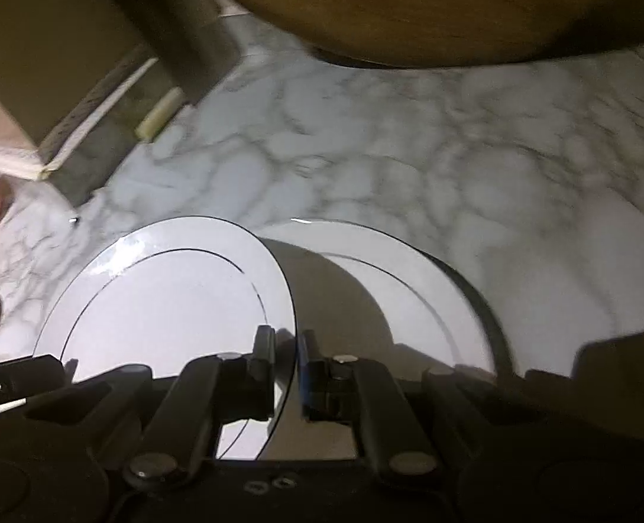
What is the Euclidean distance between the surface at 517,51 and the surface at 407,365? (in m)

Around 0.280 metres.

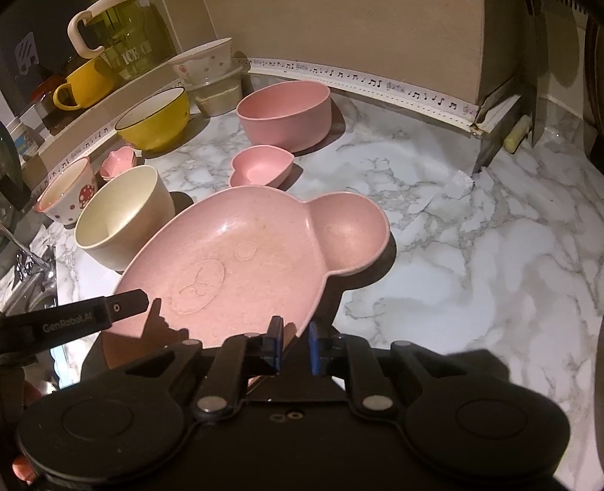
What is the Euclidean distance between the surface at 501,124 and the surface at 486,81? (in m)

Around 0.077 metres.

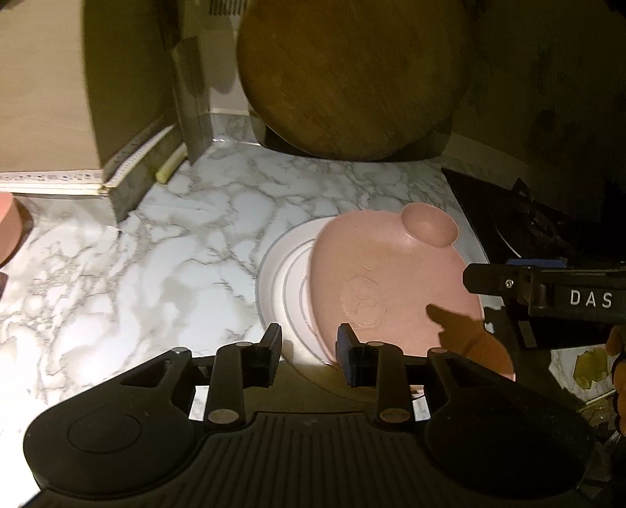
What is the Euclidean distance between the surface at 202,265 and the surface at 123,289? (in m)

Around 0.089 metres.

